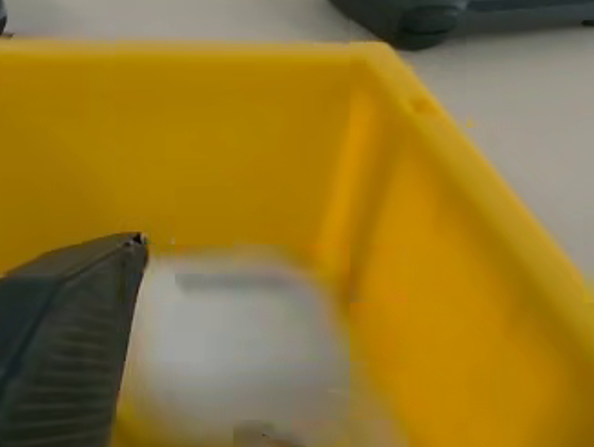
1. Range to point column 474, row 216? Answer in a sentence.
The camera sees point column 474, row 216 at a depth of 165 mm.
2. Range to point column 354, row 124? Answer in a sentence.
The camera sees point column 354, row 124 at a depth of 212 mm.
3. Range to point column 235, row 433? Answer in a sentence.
The camera sees point column 235, row 433 at a depth of 165 mm.
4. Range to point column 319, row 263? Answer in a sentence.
The camera sees point column 319, row 263 at a depth of 235 mm.
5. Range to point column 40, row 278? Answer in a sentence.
The camera sees point column 40, row 278 at a depth of 76 mm.
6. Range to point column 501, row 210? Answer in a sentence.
The camera sees point column 501, row 210 at a depth of 161 mm.
